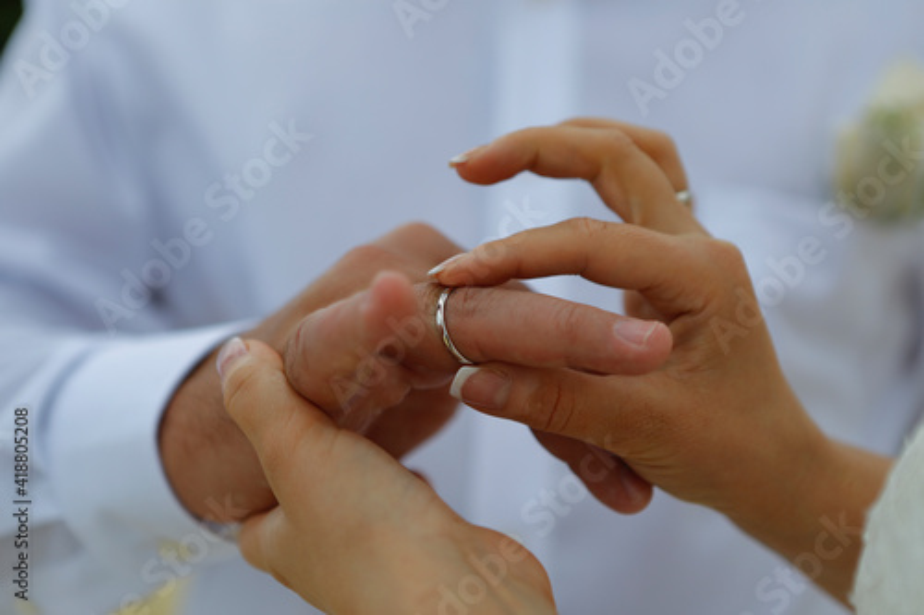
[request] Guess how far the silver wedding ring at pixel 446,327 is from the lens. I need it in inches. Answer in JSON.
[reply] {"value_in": 14.0}
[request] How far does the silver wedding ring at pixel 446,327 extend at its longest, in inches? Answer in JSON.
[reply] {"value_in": 0.8}
